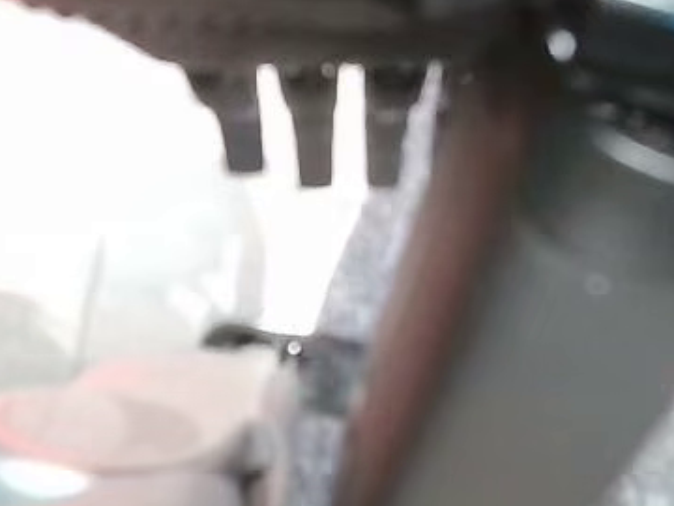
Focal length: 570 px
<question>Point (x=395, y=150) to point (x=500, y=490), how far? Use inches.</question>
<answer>approximately 5.2 inches</answer>
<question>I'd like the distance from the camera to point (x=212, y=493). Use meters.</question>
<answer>approximately 0.160 meters</answer>
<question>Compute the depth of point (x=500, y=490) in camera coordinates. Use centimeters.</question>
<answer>approximately 7.5 centimeters</answer>
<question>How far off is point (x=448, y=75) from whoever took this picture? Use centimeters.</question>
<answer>approximately 7.0 centimeters</answer>
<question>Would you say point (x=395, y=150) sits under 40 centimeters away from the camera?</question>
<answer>yes</answer>
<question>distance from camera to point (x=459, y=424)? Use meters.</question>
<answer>approximately 0.069 meters</answer>
